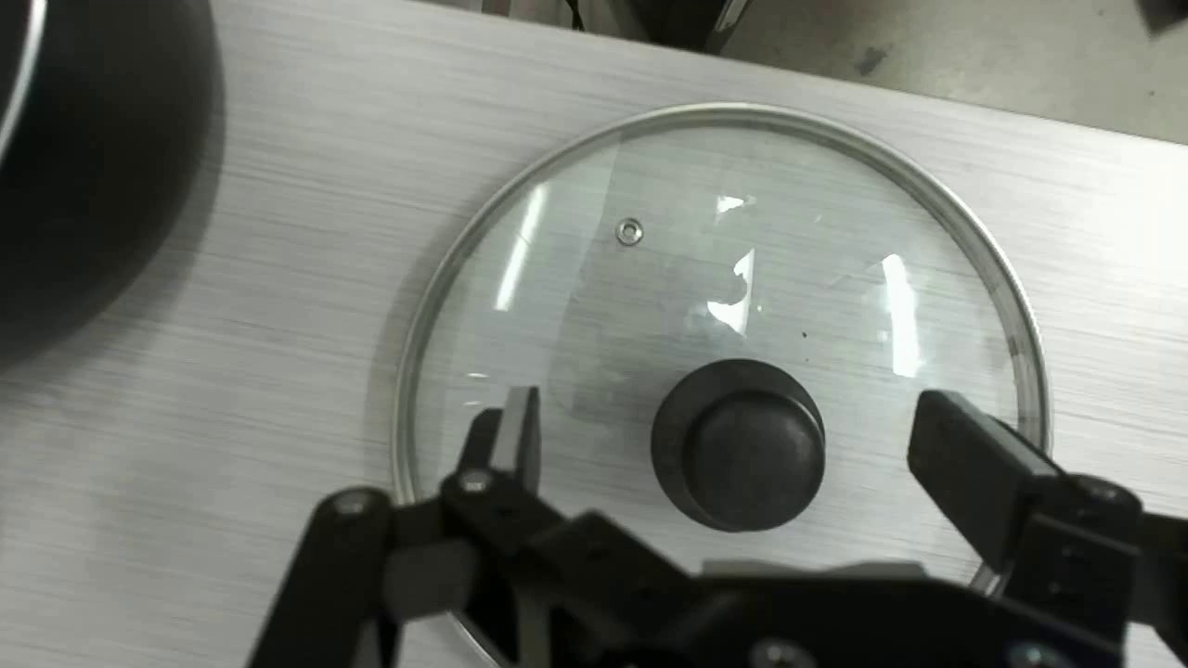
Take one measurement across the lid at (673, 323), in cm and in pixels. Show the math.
Real size: about 25.2 cm
Opposite edges: (440, 266), (1048, 416)
Apparent size = sqrt((1048 - 440)^2 + (416 - 266)^2) = 626 px
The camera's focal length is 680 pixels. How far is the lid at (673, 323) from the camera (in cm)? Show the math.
Depth = focal length * real size / apparent size = 680 * 25.2 / 626 = 27.4 cm
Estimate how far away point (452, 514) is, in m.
0.109
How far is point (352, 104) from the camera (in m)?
0.273
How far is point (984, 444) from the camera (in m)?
0.133
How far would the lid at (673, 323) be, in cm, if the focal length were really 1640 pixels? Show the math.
Depth = focal length * real size / apparent size = 1640 * 25.2 / 626 = 66.0 cm
